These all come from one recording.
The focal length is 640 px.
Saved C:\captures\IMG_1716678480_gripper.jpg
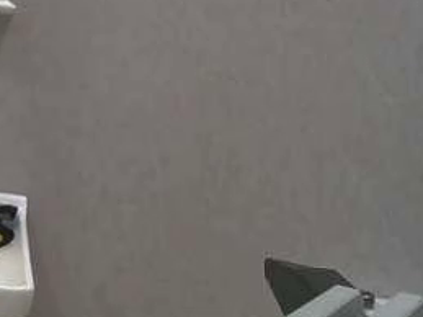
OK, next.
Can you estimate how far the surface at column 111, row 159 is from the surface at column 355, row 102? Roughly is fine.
55 centimetres
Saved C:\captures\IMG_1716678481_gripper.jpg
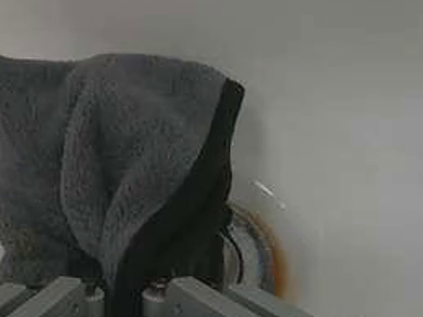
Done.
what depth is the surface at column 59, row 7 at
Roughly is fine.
24 centimetres
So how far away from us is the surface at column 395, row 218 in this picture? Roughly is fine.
25 centimetres
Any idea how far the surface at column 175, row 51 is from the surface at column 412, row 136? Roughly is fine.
9 centimetres
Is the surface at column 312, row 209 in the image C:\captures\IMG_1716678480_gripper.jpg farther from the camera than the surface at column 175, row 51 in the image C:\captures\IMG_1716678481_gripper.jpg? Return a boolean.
True
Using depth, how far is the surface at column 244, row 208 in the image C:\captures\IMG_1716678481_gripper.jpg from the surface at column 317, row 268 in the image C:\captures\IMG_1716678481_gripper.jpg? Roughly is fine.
4 centimetres
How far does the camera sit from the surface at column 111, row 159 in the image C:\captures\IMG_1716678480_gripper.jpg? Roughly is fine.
131 centimetres
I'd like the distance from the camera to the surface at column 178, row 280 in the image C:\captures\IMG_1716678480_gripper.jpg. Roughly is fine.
141 centimetres
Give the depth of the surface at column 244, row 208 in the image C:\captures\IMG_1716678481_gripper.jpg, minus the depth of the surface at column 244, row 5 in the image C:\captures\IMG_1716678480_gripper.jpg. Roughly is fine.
-109 centimetres
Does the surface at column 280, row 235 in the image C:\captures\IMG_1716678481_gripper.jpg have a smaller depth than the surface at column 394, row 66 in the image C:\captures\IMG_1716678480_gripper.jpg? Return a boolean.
True
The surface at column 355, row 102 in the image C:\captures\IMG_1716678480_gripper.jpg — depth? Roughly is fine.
146 centimetres
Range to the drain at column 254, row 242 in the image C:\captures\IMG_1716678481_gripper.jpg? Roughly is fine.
25 centimetres
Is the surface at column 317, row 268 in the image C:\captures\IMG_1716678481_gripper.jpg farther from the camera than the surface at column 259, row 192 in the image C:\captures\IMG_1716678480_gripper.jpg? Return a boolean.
False
